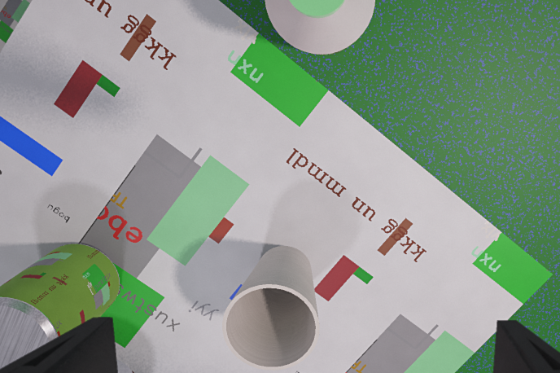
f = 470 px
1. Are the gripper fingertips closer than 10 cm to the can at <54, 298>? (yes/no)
No.
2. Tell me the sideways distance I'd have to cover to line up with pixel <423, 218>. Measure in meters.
0.083 m right to line up with pixel <423, 218>.
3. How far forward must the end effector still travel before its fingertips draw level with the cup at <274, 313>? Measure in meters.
Estimated 0.286 m.
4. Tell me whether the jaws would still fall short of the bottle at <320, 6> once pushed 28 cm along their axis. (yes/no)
No.
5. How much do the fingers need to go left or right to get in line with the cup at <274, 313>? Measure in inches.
For the cup at <274, 313>: 2.1 in left.
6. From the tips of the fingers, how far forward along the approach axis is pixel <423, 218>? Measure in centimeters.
Something like 31.9 cm.
